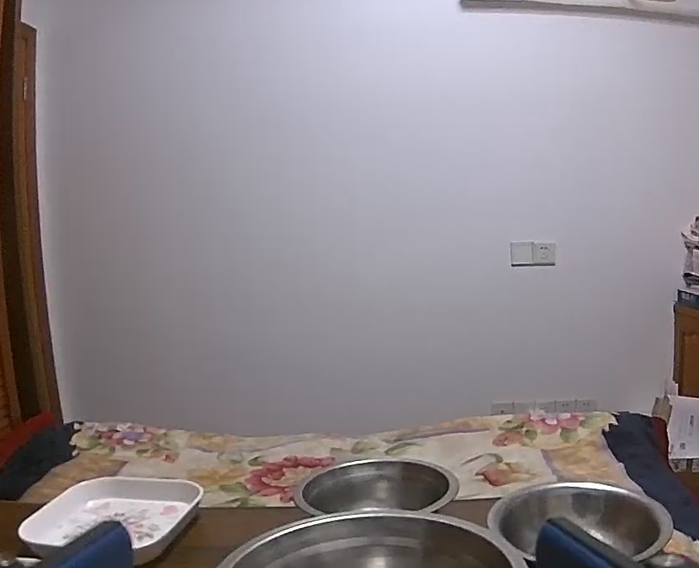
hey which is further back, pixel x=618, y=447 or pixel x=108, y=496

Pixel x=618, y=447.

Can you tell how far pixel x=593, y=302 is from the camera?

2.24 m.

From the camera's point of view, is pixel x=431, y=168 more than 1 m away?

Yes.

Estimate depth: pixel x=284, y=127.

2.30 m.

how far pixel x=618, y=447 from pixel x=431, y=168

1.30 m.

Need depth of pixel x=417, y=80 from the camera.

2.26 m.

